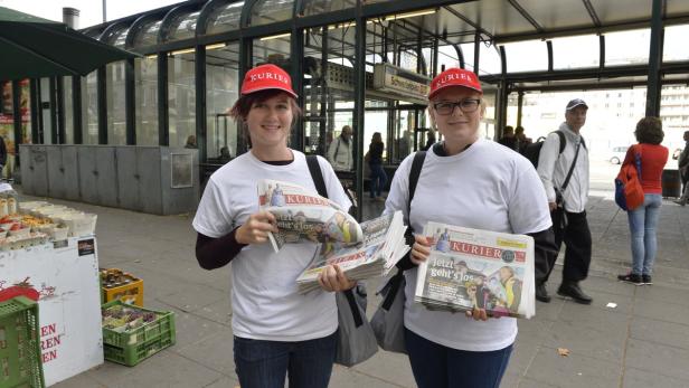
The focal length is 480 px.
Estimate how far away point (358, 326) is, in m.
1.820
